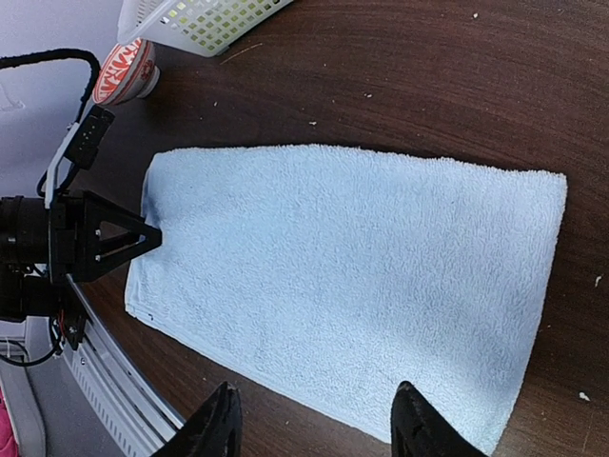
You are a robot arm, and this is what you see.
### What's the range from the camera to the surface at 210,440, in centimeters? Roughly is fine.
Approximately 7 cm

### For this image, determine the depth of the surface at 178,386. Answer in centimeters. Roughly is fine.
Approximately 26 cm

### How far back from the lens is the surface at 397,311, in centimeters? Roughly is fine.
Approximately 18 cm

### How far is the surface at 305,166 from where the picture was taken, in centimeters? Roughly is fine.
Approximately 23 cm

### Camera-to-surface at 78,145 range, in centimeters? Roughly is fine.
Approximately 21 cm

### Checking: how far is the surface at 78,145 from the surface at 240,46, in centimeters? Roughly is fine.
Approximately 19 cm

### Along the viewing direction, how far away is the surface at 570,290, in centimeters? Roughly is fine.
Approximately 14 cm

